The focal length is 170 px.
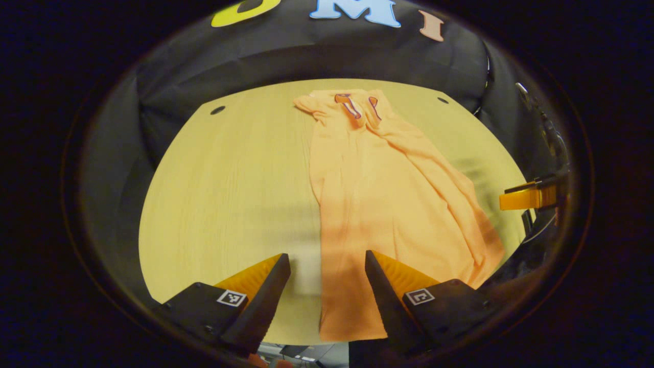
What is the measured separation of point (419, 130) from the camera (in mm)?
301

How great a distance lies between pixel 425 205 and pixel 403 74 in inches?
25.01

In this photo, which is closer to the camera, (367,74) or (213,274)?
(213,274)

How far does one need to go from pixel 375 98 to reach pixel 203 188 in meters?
0.434

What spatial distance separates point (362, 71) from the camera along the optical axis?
478 mm

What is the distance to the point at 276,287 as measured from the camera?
0.095 m

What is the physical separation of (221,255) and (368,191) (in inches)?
8.72

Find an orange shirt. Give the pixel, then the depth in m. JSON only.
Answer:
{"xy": [378, 179], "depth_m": 0.231}

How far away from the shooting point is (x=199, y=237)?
171 mm

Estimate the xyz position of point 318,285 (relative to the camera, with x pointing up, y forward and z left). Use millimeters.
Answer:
(-124, 151, 10)

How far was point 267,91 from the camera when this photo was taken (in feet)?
1.480

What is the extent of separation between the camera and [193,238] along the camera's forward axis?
169 mm

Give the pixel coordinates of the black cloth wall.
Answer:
[306, 56]

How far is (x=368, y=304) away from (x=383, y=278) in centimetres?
8.3

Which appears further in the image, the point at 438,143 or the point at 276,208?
the point at 438,143

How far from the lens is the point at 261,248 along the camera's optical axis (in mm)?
172

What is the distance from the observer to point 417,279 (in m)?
0.084

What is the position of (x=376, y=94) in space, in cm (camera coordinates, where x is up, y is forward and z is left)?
(29.6, 37.7, -14.0)

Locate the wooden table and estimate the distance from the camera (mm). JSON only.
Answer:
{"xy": [230, 179], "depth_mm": 231}
